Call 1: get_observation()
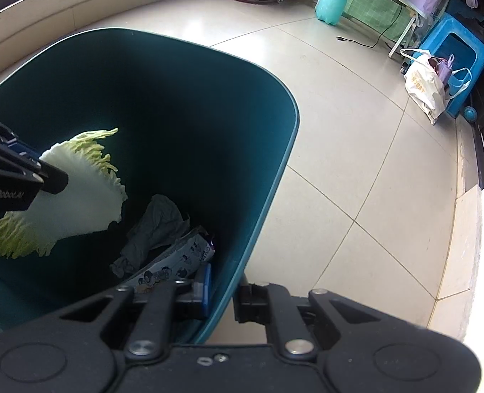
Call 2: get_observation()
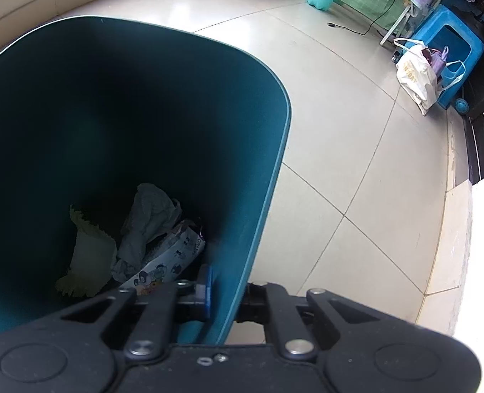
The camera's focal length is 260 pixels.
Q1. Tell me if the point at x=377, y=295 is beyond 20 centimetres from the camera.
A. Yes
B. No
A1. A

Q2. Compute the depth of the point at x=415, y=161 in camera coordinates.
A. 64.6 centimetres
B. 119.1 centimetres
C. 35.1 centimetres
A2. A

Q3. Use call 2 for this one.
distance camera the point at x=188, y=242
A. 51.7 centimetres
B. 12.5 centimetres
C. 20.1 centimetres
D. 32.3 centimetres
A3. D

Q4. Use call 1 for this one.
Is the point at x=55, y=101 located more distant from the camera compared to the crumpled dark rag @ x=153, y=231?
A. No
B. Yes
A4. A

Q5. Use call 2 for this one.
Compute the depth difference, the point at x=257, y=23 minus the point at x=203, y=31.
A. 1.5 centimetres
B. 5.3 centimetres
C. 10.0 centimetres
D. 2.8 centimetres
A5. C

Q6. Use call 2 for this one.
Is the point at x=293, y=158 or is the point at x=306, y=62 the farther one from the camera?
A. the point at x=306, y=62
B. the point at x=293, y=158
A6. A

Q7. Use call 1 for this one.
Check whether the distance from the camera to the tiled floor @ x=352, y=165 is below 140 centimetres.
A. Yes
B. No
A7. A

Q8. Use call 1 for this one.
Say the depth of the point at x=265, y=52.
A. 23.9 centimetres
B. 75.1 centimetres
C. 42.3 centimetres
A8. B

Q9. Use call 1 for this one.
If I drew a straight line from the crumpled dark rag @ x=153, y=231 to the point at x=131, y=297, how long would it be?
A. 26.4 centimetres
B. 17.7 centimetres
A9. A

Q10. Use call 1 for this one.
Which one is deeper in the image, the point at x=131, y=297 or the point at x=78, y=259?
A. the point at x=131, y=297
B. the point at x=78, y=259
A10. B

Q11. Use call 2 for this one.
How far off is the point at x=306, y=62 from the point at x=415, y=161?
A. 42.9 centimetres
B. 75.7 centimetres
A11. A

